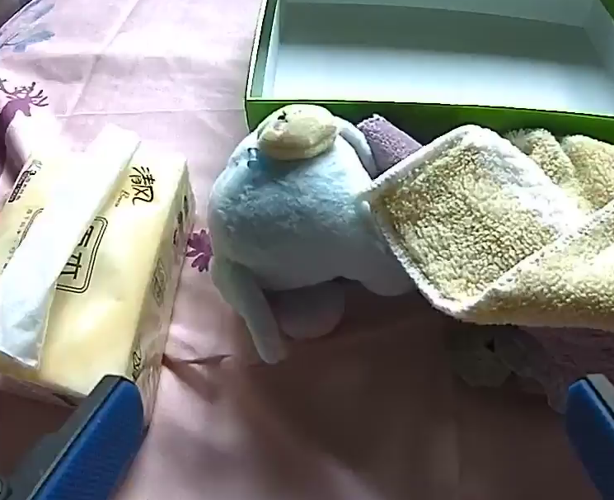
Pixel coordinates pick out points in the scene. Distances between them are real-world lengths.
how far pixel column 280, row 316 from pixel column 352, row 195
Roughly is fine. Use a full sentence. The estimated distance from pixel column 352, row 195 to pixel column 280, row 316 is 77 millimetres.
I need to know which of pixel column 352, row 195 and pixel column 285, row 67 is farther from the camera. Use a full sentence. Of pixel column 352, row 195 and pixel column 285, row 67, the one sitting further away is pixel column 285, row 67.
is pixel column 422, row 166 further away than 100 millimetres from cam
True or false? True
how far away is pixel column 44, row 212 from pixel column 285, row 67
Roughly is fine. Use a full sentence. A straight line from pixel column 285, row 67 to pixel column 44, row 212 would be 200 millimetres long.
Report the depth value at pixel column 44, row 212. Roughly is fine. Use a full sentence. The distance between the lens and pixel column 44, row 212 is 199 millimetres.
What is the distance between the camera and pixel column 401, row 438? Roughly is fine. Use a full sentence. The camera sees pixel column 401, row 438 at a depth of 206 millimetres.
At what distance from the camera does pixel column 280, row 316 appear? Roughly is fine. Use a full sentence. The estimated depth of pixel column 280, row 316 from the camera is 225 millimetres.
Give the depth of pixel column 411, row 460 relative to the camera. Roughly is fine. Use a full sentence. Seen from the camera, pixel column 411, row 460 lies at a depth of 200 millimetres.
